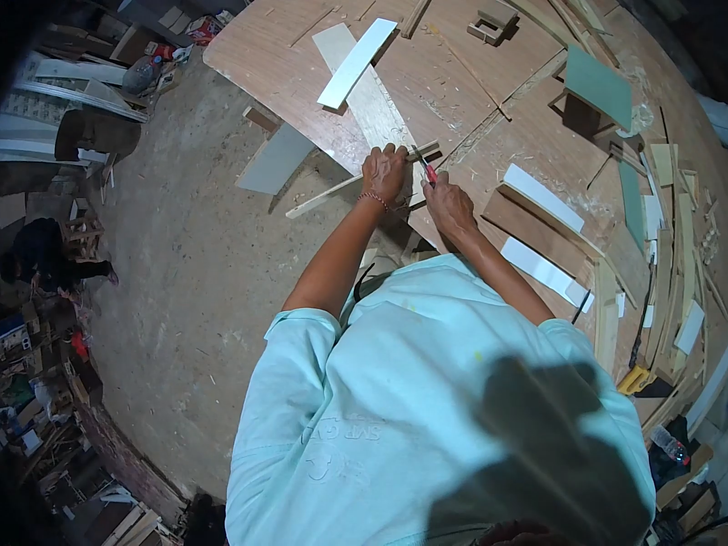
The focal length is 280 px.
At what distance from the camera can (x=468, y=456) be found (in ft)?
0.503

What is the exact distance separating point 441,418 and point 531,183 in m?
0.473

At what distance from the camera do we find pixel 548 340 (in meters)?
0.235

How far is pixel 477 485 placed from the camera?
133 mm

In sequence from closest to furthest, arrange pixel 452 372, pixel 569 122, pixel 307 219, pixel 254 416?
pixel 254 416 → pixel 452 372 → pixel 569 122 → pixel 307 219

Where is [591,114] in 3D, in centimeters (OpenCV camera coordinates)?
(50.2, -37.5, 39.9)

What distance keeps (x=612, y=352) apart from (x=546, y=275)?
290mm

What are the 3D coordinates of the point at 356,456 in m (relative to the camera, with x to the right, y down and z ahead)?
(-0.008, 0.124, 0.161)

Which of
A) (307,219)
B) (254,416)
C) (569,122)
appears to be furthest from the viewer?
(307,219)

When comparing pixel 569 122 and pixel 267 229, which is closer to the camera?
pixel 569 122

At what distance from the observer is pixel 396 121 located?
476mm

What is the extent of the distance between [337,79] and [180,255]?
1631mm

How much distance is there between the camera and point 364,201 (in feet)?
1.354

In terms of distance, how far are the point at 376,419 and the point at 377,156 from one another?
388 mm

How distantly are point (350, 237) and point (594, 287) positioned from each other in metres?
0.546

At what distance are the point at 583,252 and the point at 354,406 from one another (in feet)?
1.827

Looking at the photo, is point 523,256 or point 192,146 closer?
point 523,256

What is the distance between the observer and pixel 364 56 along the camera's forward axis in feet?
1.497

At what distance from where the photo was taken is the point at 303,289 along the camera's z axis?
321 millimetres

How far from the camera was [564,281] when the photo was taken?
477 mm

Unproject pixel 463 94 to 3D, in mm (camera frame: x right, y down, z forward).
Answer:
(193, -370, 461)

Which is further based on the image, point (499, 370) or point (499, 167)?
point (499, 167)

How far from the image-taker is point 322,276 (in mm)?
328
